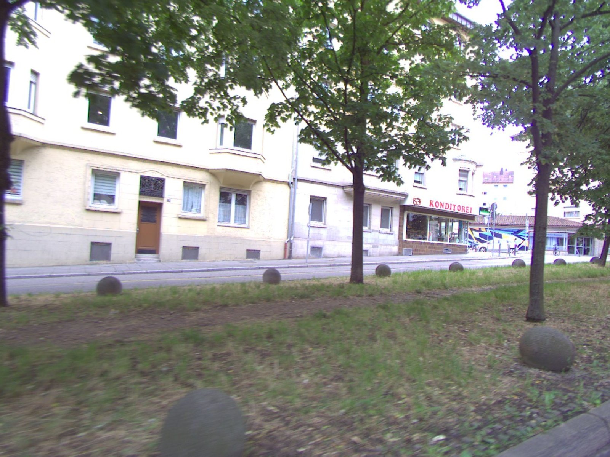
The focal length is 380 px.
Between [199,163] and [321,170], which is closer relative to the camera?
[199,163]

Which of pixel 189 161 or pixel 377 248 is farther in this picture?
pixel 377 248

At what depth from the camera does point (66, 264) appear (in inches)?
577

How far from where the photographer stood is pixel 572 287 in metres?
9.05

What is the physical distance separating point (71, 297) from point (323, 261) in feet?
43.6

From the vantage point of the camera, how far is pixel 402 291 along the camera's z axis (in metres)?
8.69

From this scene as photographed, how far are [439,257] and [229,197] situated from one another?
44.6ft

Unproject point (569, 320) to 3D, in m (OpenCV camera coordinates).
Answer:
(4.14, 1.39, 5.98)

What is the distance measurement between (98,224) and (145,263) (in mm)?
2675

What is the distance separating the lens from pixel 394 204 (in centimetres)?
2510

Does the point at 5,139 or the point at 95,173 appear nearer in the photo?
the point at 5,139

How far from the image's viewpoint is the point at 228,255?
18.7m

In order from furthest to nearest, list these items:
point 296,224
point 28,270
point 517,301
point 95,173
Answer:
point 296,224 > point 95,173 > point 28,270 > point 517,301

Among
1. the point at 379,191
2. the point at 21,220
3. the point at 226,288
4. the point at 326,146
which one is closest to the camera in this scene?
the point at 226,288

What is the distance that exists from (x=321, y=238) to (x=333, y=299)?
561 inches

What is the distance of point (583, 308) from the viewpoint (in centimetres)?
681

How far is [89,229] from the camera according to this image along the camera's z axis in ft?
50.8

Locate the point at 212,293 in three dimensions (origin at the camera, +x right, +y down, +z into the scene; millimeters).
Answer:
(-1869, 1265, 7542)

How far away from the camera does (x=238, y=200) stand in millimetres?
21453

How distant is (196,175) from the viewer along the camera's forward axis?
58.7 feet

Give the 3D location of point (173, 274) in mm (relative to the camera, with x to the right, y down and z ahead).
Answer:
(-4517, 1498, 12736)

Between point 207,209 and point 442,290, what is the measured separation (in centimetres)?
1239

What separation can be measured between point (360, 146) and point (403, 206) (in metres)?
17.5
